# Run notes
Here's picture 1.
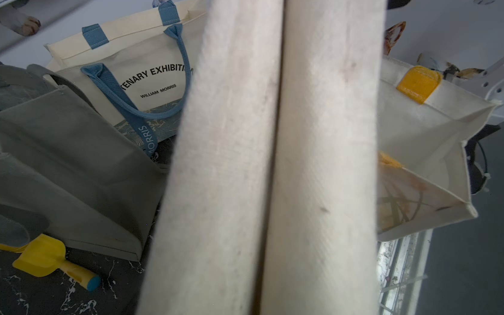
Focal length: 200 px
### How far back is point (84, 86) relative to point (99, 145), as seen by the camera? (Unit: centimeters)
6.3 centimeters

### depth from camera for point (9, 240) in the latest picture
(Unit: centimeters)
24.3 centimeters

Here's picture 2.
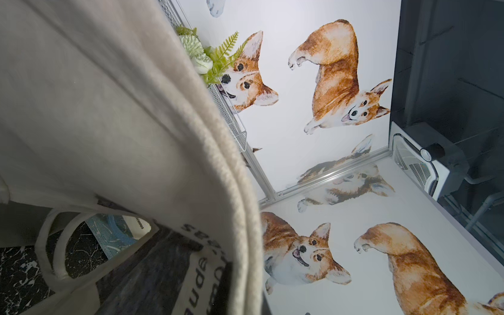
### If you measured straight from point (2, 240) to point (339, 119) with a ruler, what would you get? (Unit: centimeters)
90.4 centimeters

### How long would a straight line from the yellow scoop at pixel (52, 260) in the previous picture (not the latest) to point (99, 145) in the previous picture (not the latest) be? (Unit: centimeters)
29.7 centimeters

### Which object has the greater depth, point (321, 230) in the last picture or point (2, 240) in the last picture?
point (321, 230) in the last picture

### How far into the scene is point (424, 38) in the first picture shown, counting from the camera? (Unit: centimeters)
58.2 centimeters

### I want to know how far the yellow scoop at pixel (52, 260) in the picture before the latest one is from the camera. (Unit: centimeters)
39.0 centimeters

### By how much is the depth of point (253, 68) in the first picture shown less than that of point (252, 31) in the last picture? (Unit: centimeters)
44.4 centimeters

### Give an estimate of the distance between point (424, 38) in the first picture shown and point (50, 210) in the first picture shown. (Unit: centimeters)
89.3 centimeters

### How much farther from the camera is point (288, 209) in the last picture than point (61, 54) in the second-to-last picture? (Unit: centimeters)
55.0 centimeters

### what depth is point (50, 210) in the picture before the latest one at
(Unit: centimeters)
25.5 centimeters

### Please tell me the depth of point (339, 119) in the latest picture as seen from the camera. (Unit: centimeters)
75.2 centimeters

